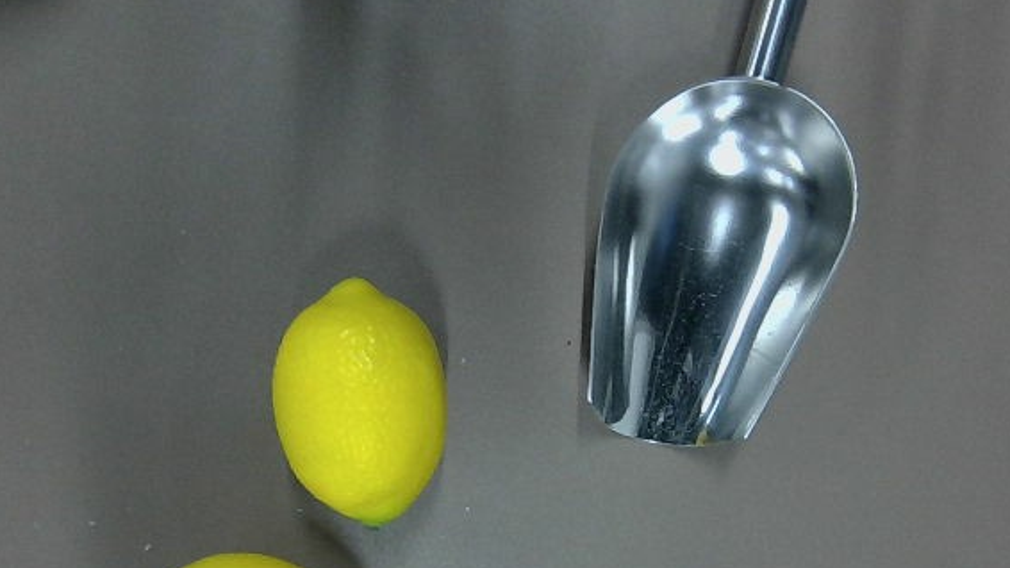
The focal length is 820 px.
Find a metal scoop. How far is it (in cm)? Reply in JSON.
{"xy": [728, 206], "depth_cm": 31.9}
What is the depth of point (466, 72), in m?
0.343
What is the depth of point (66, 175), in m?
0.334
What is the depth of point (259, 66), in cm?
33.7
